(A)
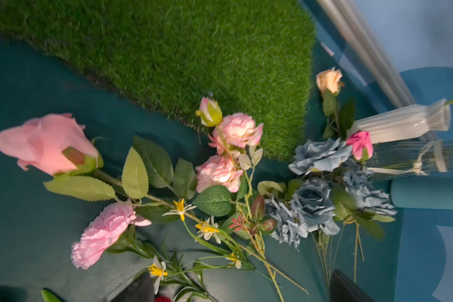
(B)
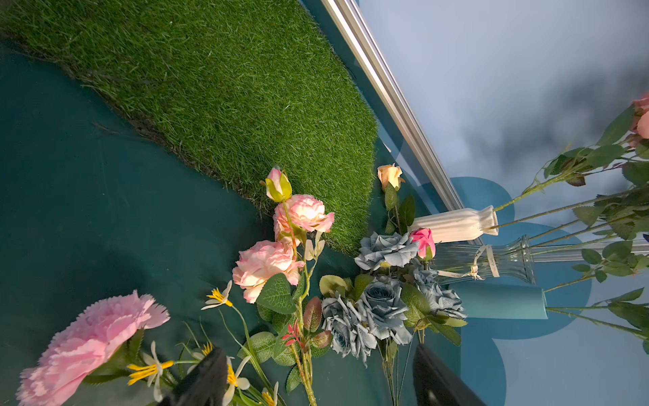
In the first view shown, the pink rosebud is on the right.
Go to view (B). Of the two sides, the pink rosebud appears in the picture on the right.
